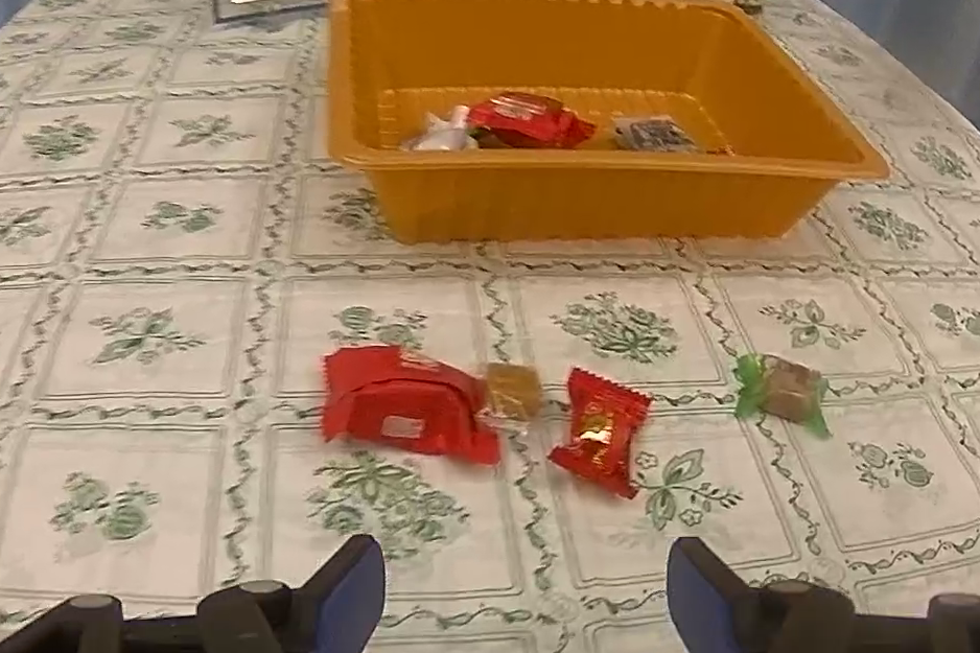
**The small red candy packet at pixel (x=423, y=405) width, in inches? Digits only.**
1.3

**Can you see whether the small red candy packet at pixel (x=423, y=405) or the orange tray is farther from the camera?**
orange tray

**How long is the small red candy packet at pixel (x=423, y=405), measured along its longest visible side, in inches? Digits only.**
2.2

